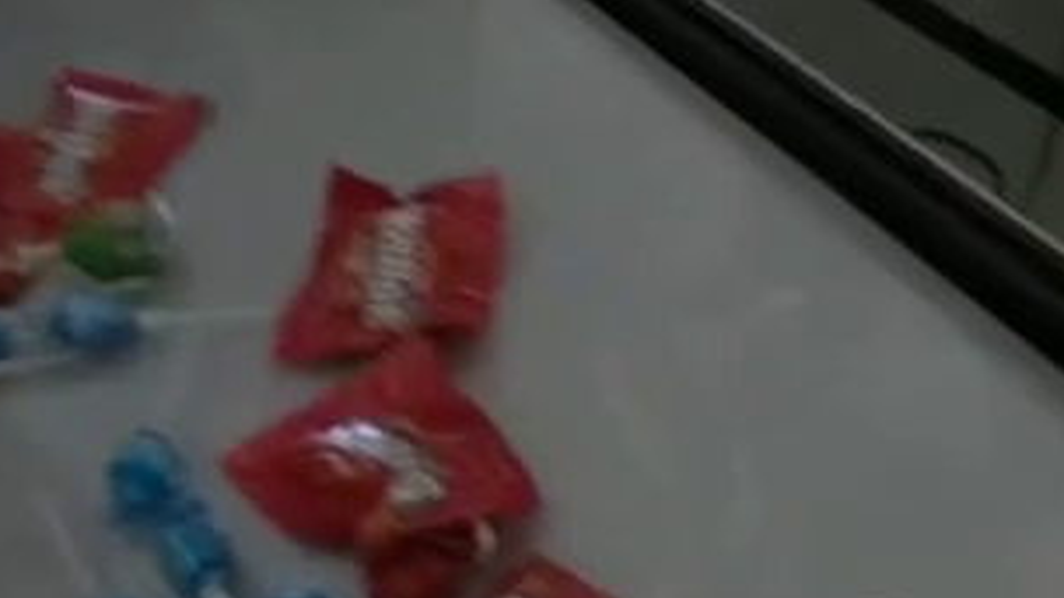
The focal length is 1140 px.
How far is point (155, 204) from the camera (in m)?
0.437
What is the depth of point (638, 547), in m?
0.322
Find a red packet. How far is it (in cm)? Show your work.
Location: (411, 250)
Endpoints: (312, 265), (501, 274)
Apparent span = sqrt((501 - 312)^2 + (274 - 265)^2) = 189 px
Actual span: about 6.5 cm
Distance = focal length * actual span / apparent span = 1140 * 6.5 / 189 = 39.2 cm
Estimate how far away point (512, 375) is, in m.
0.365
